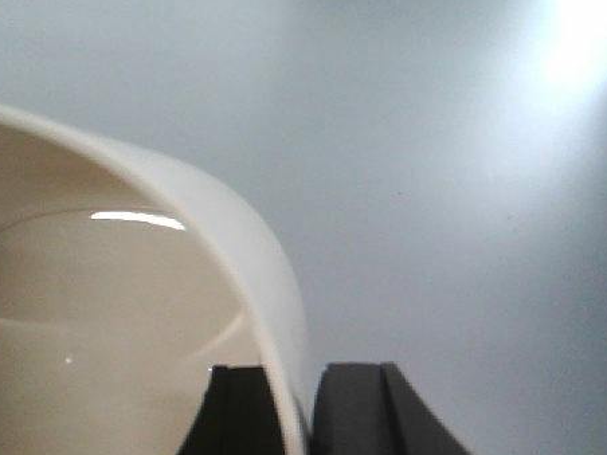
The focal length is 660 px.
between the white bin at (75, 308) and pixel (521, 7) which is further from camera Pixel (521, 7)
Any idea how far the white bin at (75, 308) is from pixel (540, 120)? Around 60.1 inches
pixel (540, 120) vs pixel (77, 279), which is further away Pixel (540, 120)
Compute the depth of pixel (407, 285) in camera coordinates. Around 48.4 inches
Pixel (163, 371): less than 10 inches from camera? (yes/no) Yes
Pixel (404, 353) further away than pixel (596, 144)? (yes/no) No
